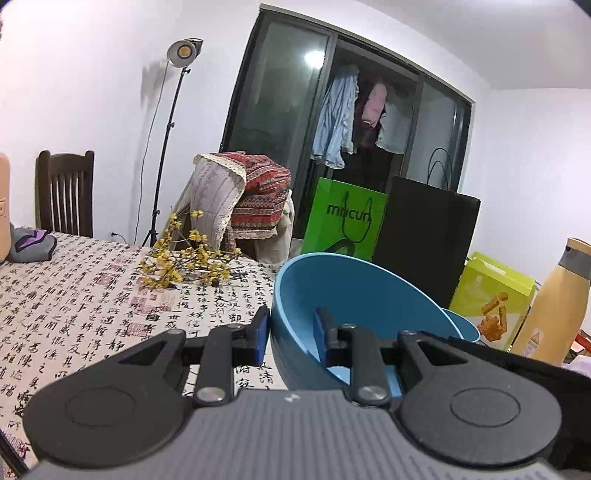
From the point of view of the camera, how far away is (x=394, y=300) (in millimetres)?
226

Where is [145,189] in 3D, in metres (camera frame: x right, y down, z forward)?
(-1.016, -0.391, 1.686)

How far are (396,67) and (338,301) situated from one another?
9.414 ft

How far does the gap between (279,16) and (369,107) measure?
53.84 inches

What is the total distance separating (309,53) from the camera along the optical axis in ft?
6.35

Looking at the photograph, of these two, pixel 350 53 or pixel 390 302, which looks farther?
pixel 350 53

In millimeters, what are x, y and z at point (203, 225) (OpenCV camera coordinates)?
(-374, -86, 1115)

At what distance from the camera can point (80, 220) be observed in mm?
966

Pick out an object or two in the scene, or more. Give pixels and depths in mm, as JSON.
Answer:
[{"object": "large blue bowl", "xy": [355, 292], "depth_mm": 232}]

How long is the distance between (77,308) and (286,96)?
85.18 inches

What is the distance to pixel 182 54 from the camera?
132.8cm

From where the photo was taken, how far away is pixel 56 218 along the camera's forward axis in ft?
2.48

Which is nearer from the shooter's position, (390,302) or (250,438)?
(250,438)

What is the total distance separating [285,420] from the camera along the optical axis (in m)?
0.05

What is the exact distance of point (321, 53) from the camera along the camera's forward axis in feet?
6.40

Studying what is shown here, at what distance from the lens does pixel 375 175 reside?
328.7 cm

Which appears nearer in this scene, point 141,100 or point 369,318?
point 369,318

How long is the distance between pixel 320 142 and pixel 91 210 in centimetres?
231.6
